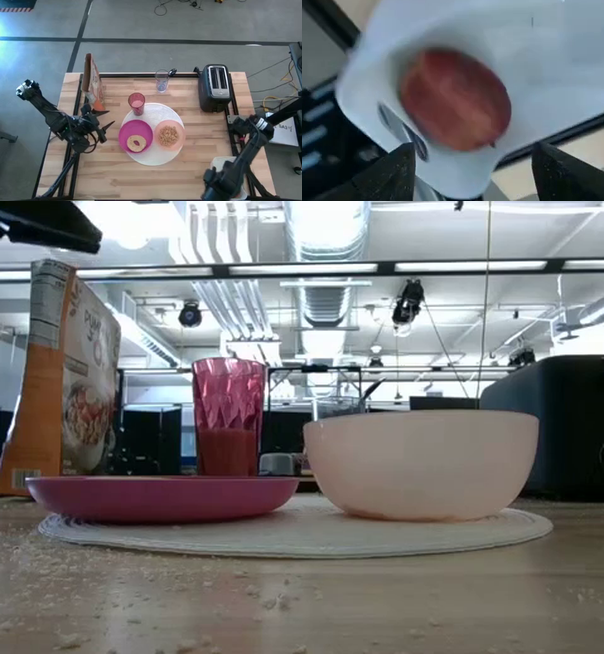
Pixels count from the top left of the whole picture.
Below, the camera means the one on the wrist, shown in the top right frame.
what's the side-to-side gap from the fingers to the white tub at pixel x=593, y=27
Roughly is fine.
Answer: 9cm right
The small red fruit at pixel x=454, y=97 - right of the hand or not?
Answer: No
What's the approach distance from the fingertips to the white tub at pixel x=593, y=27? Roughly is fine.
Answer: 14cm
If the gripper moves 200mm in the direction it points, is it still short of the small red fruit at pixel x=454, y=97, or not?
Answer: No
